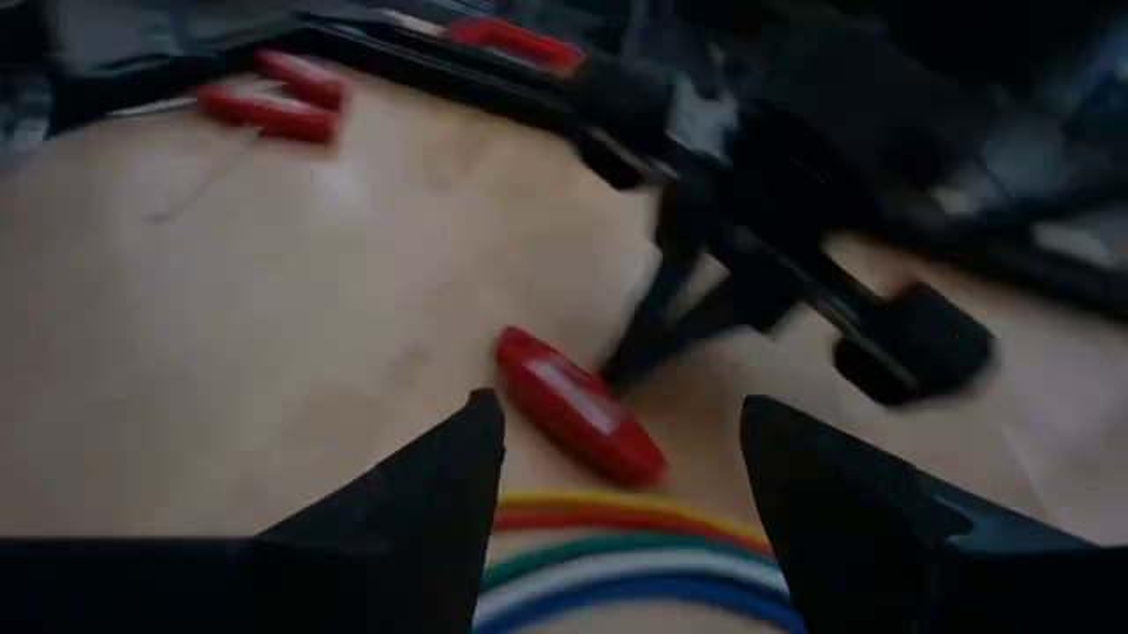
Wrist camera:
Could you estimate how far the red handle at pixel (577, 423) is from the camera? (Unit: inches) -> In this image, the depth of the red handle at pixel (577, 423) is roughly 7.7 in.
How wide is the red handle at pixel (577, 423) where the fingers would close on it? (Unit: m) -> The red handle at pixel (577, 423) measures 0.027 m across.
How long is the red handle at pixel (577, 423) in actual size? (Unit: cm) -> The real-world length of the red handle at pixel (577, 423) comes to approximately 7.8 cm.
